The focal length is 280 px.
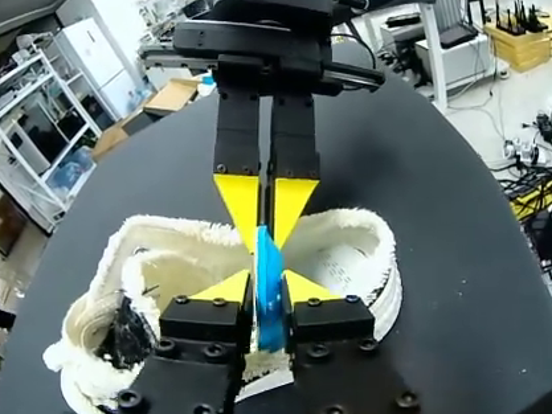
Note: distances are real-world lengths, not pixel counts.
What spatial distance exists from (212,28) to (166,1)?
5.049 m

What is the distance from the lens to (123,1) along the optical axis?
332.7cm

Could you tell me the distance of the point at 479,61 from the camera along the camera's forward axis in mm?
1117

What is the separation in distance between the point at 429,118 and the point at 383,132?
0.051 m

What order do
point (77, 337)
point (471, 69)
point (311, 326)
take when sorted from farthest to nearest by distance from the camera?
point (471, 69) → point (77, 337) → point (311, 326)

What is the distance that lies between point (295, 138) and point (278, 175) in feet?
0.074

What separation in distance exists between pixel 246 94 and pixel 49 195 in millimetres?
3134

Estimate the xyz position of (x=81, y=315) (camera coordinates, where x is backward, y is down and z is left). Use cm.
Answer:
(-12.4, 6.7, 11.0)

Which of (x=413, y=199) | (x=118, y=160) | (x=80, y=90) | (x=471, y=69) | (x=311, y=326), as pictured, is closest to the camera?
(x=311, y=326)

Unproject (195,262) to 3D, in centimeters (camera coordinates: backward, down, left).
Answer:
(-14.1, 3.0, 4.2)

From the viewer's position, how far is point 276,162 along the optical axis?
5.46 inches

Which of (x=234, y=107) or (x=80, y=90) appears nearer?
(x=234, y=107)

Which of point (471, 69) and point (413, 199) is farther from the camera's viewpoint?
point (471, 69)

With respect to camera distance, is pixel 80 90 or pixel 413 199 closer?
pixel 413 199

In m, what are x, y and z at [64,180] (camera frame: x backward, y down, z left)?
(-2.488, -0.217, 2.382)

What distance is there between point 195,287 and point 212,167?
216mm

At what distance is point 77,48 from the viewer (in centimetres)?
268.0

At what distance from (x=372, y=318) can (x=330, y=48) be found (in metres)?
0.141

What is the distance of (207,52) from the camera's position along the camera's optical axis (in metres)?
0.125

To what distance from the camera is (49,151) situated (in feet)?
7.439

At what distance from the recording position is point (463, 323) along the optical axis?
0.120 m

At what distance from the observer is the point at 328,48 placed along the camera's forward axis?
0.141m

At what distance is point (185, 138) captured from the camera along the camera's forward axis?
43.9 centimetres
